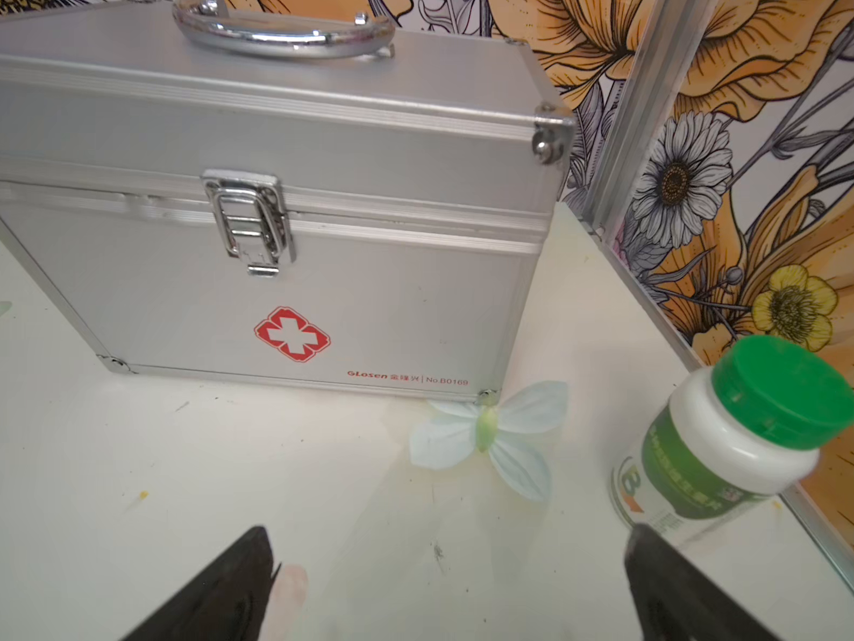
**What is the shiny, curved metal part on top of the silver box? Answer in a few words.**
A carrying handle

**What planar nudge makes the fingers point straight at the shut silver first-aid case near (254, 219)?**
8.4 cm left and 5.8 cm up to line up with the shut silver first-aid case near (254, 219).

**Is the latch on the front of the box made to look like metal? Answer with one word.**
Yes

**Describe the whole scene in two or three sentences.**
A silver metal case with a red and white cross emblem and a white bottle with a green lid stand on a pale surface with a flower design. Behind them are panels printed with large orange flowers and smaller white and yellow ones. Two dark gripper fingers reach in from the bottom edge.

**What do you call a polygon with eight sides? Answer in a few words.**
An octagon

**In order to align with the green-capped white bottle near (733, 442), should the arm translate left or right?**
From what I can see, right.

